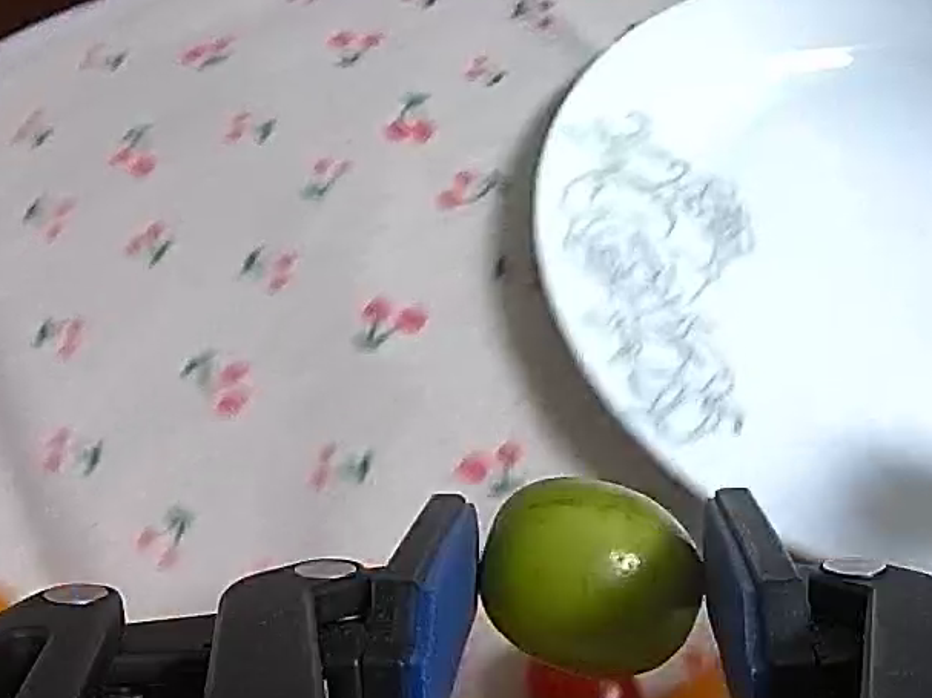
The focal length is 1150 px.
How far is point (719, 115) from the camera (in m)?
0.316
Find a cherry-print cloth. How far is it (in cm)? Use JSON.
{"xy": [157, 301], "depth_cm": 26.7}
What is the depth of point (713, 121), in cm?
31.4
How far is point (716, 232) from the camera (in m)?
0.290
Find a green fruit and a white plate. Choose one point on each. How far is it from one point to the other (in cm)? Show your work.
Green fruit: at (584, 572), depth: about 14.3 cm
White plate: at (848, 226), depth: about 29.6 cm
Gap across the image: about 8.2 cm
Depth gap = 29.6 - 14.3 = 15.3 cm
Straight-line distance = sqrt(gap across the image^2 + depth gap^2) = sqrt(8.2^2 + 15.3^2) = 17.4 cm
